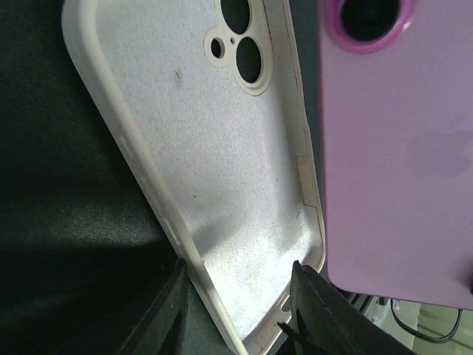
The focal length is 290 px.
Q: Laying a cloth over one half of the frame, right or left, which half leaves the purple-pink phone at (396, 57) covered?
A: Right.
Q: If the purple-pink phone at (396, 57) must end up exactly halfway across the photo, which way does it travel, left or right?
A: Left.
